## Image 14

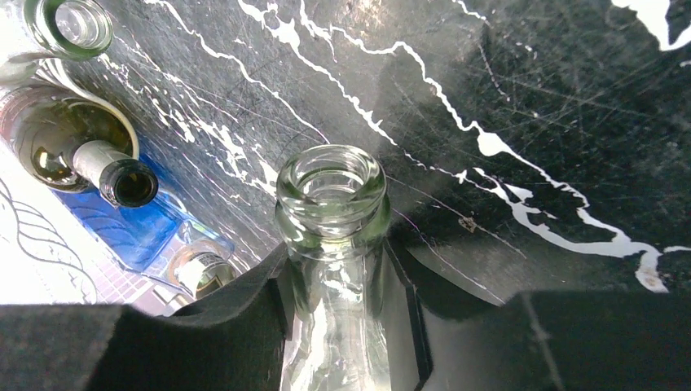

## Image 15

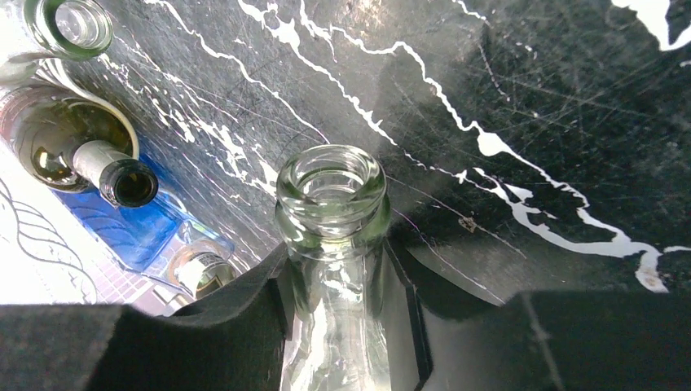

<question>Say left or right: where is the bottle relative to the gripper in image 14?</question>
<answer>left</answer>
